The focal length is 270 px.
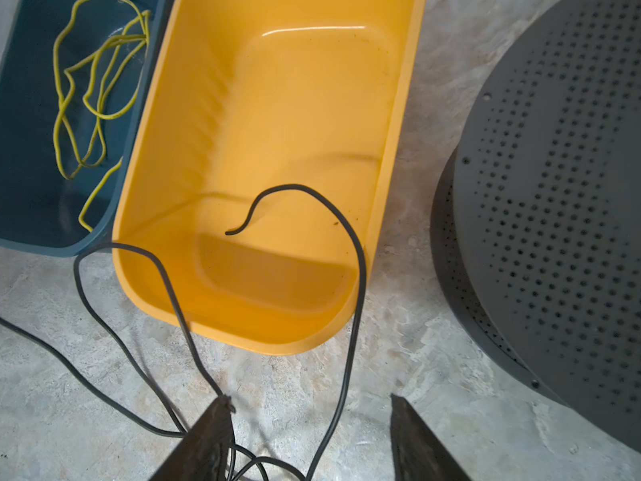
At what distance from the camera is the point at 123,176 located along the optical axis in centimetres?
17.4

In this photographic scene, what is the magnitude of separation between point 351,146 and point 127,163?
15.5 cm

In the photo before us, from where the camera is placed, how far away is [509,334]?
0.111 meters

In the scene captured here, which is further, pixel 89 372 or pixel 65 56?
pixel 65 56

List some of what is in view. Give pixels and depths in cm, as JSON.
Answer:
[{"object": "yellow tub", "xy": [293, 104], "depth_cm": 22.7}]

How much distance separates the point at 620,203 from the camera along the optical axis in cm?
11.2

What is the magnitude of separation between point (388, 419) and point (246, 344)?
0.109 metres

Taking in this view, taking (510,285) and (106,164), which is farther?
(106,164)

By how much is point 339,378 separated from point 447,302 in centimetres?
8.7

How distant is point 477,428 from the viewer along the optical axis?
0.163 m

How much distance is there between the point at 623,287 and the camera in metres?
0.106

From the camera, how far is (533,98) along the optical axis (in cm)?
12.6

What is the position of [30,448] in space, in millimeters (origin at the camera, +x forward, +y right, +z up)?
(231, -277, -185)

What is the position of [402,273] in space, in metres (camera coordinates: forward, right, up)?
(0.189, 0.056, -0.022)

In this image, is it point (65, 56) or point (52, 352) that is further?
point (65, 56)

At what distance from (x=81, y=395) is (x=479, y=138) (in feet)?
1.161

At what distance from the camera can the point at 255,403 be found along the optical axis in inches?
7.63

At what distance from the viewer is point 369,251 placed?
0.130 meters
